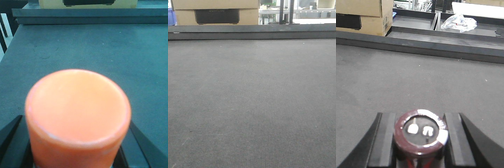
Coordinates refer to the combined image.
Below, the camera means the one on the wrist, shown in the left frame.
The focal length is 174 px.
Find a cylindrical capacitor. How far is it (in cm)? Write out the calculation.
Position in the image: (77, 105)
Edge pixels: (26, 118), (130, 118)
Apparent span = 130 - 26 = 104 px
Real span ≈ 4.6 cm
Depth = focal length * real span / apparent span = 174 * 4.6 / 104 = 7.7 cm
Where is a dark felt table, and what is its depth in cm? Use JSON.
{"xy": [101, 52], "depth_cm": 67.4}
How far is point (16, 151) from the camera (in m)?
0.081
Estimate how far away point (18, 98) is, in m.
0.528
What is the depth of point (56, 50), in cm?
69.7
